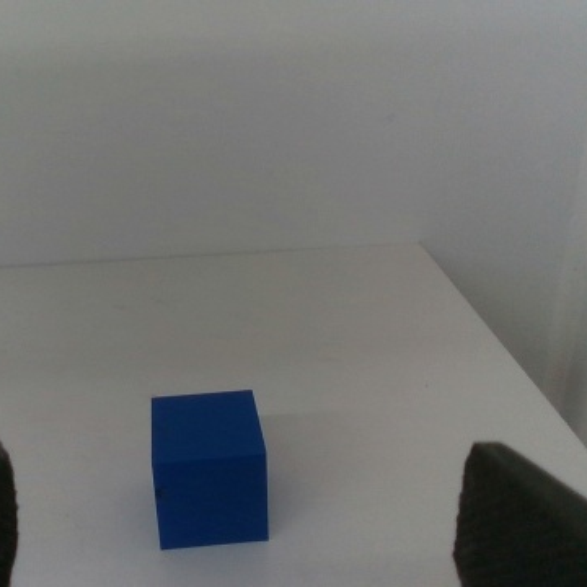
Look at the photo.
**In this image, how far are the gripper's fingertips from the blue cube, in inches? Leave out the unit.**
8.5

